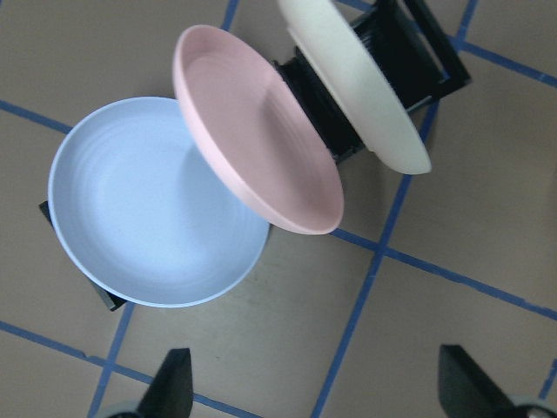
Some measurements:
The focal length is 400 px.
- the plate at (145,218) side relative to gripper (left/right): left
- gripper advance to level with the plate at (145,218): 25.8 centimeters
